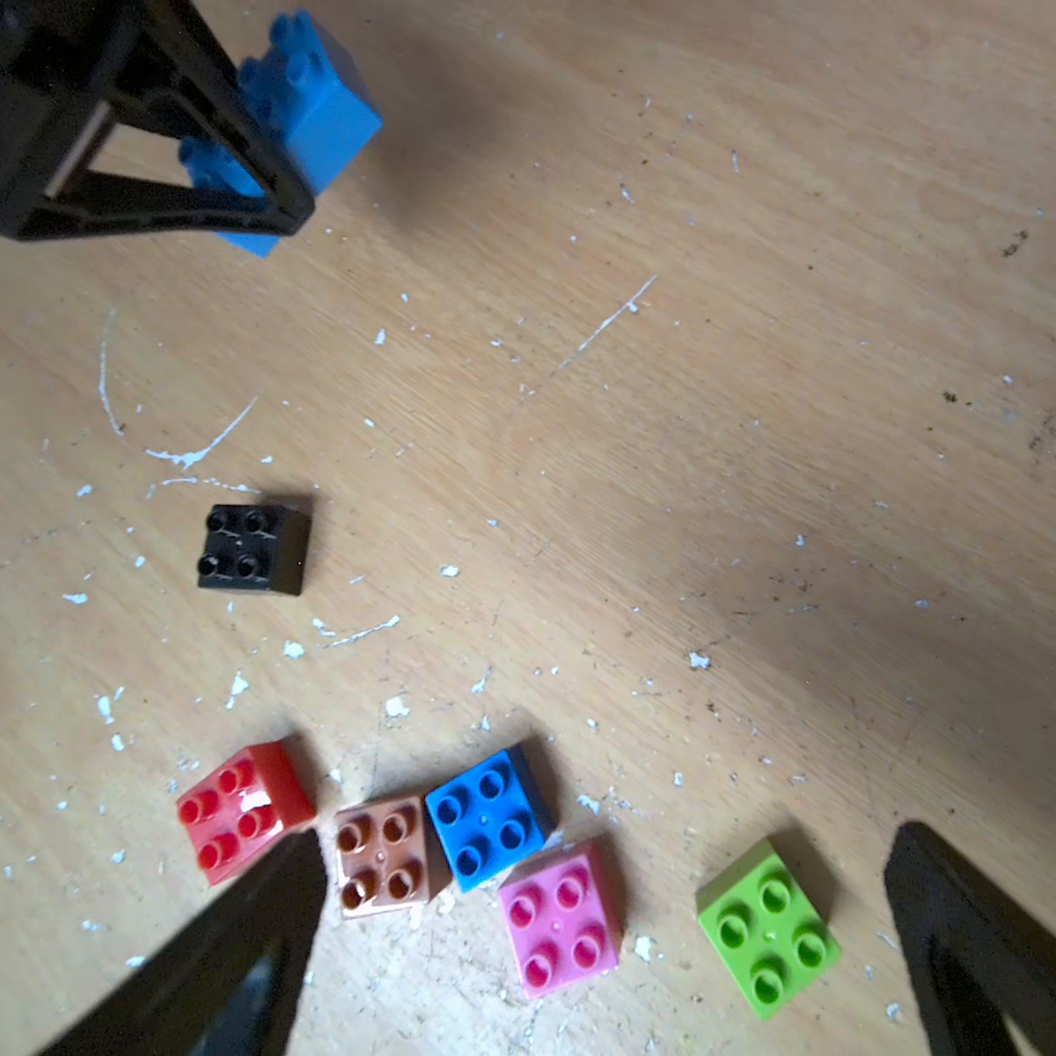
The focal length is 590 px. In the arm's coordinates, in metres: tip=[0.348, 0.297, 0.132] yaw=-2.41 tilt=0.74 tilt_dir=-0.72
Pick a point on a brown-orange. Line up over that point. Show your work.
Brown-orange: at (383, 854)
Going straight down, the gripper lands at: (629, 772)
Offset right in the picture ≈ -0.082 m
Offset up in the picture ≈ -0.024 m
Picture right, in the arm's axes = (cos(yaw), sin(yaw)) = (cos(-2.41), sin(-2.41)) = (-0.744, -0.668)
Picture up, in the arm's axes = (-sin(yaw), cos(yaw)) = (0.668, -0.744)
Move = offset right × picture right + offset up × picture up = -0.082 × (-0.744, -0.668) + (-0.024) × (0.668, -0.744) = (0.045, 0.073) m
Target = tip + move = (0.348, 0.297) + (0.045, 0.073) = (0.393, 0.370) m
Distance to move = √(0.045² + 0.073²) = 0.086 m
Lined up already (within 0.02 m)? 0.086 ≥ 0.02, so no
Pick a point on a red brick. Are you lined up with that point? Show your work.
Red brick: at (242, 810)
Going straight down, the gripper lands at: (629, 772)
Offset right in the picture ≈ -0.135 m
Offset up in the picture ≈ -0.013 m
Picture right, in the arm's axes = (cos(yaw), sin(yaw)) = (cos(-2.41), sin(-2.41)) = (-0.744, -0.668)
Picture up, in the arm's axes = (-sin(yaw), cos(yaw)) = (0.668, -0.744)
Move = offset right × picture right + offset up × picture up = -0.135 × (-0.744, -0.668) + (-0.013) × (0.668, -0.744) = (0.092, 0.100) m
Target = tip + move = (0.348, 0.297) + (0.092, 0.100) = (0.440, 0.397) m
Distance to move = √(0.092² + 0.100²) = 0.136 m
Lined up (within 0.02 m)? 0.136 ≥ 0.02, so no
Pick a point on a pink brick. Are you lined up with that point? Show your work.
Pink brick: at (563, 913)
Going straight down, the gripper lands at: (629, 772)
Offset right in the picture ≈ -0.021 m
Offset up in the picture ≈ -0.038 m
Picture right, in the arm's axes = (cos(yaw), sin(yaw)) = (cos(-2.41), sin(-2.41)) = (-0.744, -0.668)
Picture up, in the arm's axes = (-sin(yaw), cos(yaw)) = (0.668, -0.744)
Move = offset right × picture right + offset up × picture up = -0.021 × (-0.744, -0.668) + (-0.038) × (0.668, -0.744) = (-0.010, 0.042) m
Target = tip + move = (0.348, 0.297) + (-0.010, 0.042) = (0.338, 0.339) m
Distance to move = √((-0.010)² + 0.042²) = 0.043 m
Lined up (within 0.02 m)? 0.043 ≥ 0.02, so no
